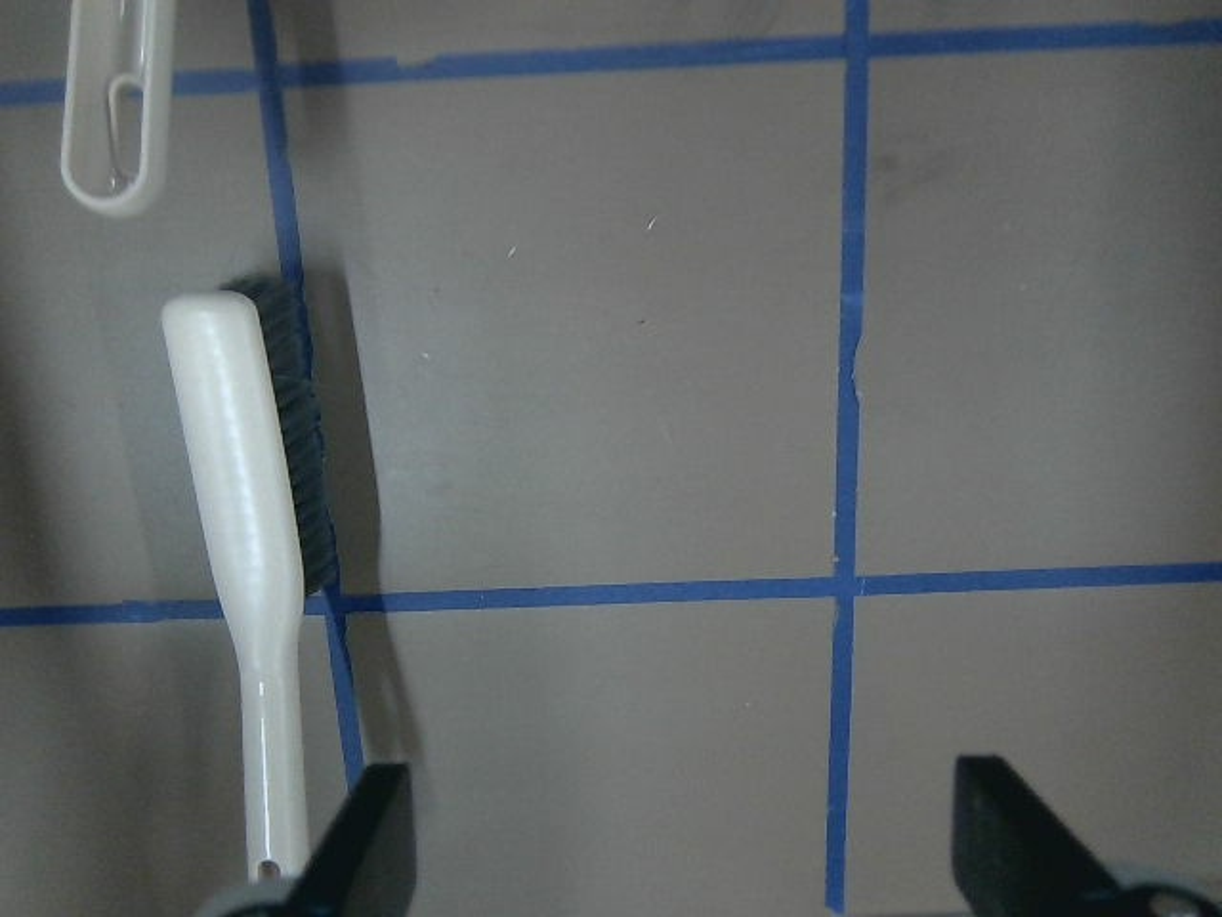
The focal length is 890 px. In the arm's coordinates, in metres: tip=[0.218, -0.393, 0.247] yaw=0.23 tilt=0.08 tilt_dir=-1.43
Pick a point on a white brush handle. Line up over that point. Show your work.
White brush handle: at (214, 339)
Where the gripper would land: (648, 483)
Gap right in the picture ≈ -0.167 m
Gap up in the picture ≈ 0.074 m
Picture right, in the arm's axes = (cos(yaw), sin(yaw)) = (cos(0.23), sin(0.23)) = (0.974, 0.228)
Picture up, in the arm's axes = (-sin(yaw), cos(yaw)) = (-0.228, 0.974)
Move = gap right · picture right + gap up · picture up = -0.167 · (0.974, 0.228) + 0.074 · (-0.228, 0.974) = (-0.180, 0.034) m
Goal = tip + move = (0.218, -0.393) + (-0.180, 0.034) = (0.038, -0.359) m
Length of the move = √((-0.180)² + 0.034²) = 0.183 m
Lined up before the move (within 0.02 m)? 0.183 ≥ 0.02, so no
